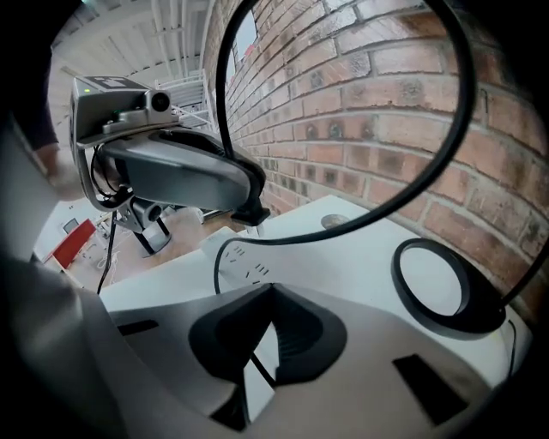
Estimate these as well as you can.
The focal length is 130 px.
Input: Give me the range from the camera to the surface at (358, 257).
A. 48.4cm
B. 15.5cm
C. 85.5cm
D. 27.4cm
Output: B
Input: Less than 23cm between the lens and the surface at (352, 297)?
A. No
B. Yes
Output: B
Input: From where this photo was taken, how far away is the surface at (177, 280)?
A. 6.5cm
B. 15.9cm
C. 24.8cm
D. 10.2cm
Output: B
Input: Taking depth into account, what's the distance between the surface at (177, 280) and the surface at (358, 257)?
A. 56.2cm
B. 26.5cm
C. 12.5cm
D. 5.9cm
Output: B
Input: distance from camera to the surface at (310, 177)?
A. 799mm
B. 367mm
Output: B
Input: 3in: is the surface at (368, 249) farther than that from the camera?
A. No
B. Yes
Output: B
